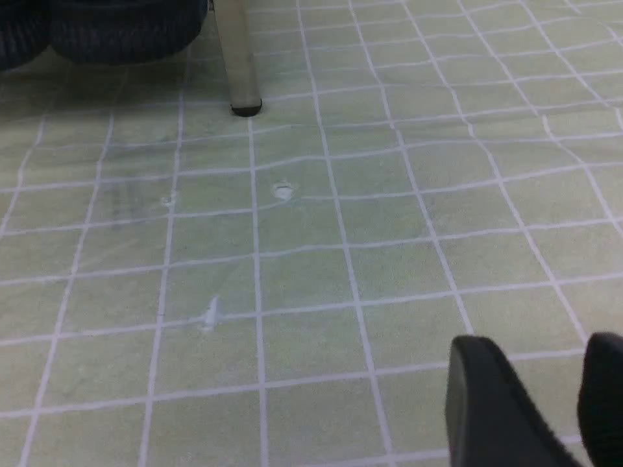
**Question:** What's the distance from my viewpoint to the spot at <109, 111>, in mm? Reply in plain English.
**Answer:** The spot at <109, 111> has a depth from the camera of 443 millimeters.

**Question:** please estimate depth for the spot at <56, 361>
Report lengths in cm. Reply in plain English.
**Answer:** Measured from the camera, the spot at <56, 361> is 27.1 centimeters away.

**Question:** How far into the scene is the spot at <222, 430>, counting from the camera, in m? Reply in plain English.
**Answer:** The spot at <222, 430> is at a depth of 0.243 meters.

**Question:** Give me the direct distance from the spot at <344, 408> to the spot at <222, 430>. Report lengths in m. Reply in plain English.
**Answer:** The spot at <344, 408> and the spot at <222, 430> sit about 0.051 meters from each other.

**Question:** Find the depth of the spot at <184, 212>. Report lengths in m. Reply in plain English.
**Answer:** The camera is separated from the spot at <184, 212> by 0.348 meters.

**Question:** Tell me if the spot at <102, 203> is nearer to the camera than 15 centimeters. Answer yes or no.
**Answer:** No.

